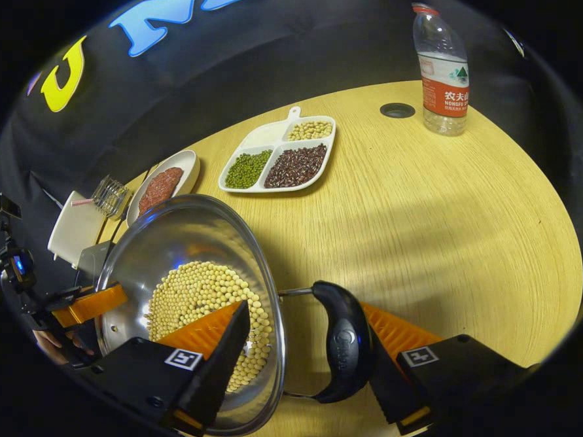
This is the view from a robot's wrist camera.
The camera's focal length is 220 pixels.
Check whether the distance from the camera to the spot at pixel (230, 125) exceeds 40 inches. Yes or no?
no

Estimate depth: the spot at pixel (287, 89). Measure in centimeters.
Roughly 37.4 centimeters.

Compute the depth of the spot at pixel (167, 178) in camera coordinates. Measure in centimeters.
It's roughly 36.5 centimeters from the lens.

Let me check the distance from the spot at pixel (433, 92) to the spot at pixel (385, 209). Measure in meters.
I get 0.171 meters.

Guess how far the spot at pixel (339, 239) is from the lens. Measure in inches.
Maybe 7.1 inches.

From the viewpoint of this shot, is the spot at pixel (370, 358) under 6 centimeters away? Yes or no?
no

